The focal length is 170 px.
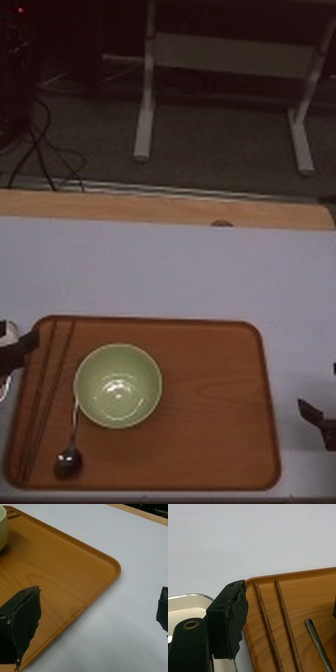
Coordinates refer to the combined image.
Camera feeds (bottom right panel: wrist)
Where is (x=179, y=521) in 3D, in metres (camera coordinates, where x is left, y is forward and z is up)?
(0.113, 0.282, 0.106)

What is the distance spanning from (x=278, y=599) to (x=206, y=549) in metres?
0.13

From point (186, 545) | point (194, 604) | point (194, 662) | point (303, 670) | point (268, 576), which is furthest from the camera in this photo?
point (186, 545)

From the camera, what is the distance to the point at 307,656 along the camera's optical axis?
18.2 centimetres

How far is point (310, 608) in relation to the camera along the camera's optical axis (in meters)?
0.22

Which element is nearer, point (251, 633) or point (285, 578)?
point (251, 633)

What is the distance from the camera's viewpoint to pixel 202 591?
217 millimetres

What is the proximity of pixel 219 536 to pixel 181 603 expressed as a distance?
5.08 inches

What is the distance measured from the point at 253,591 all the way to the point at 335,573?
14.8 centimetres

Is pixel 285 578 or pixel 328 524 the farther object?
pixel 328 524

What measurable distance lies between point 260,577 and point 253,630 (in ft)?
0.23

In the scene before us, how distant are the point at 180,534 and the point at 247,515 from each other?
12.8 centimetres

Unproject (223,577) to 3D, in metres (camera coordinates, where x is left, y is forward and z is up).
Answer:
(0.038, 0.233, 0.014)

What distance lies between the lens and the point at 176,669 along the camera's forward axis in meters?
0.05

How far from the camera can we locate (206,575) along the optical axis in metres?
0.23

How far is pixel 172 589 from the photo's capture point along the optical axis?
0.21 meters

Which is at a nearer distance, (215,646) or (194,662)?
(194,662)

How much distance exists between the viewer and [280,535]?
0.30 m

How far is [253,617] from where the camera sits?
0.20 meters

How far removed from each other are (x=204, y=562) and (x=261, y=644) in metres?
0.14

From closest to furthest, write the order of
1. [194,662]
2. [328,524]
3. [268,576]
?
[194,662], [268,576], [328,524]

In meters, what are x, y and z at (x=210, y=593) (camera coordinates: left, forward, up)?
(0.051, 0.218, -0.006)

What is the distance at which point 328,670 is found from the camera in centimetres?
17.6
